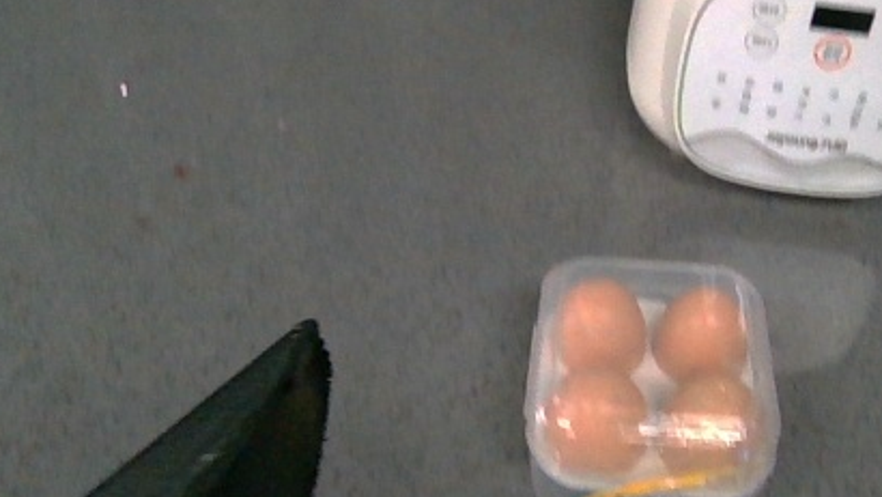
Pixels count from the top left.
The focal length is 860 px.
Which way is the white kitchen appliance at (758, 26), left or right of the gripper jaws?
Right

Would a 80 centimeters advance of the TCP along its approach vector fall short of the white kitchen appliance? (Y/N)
N

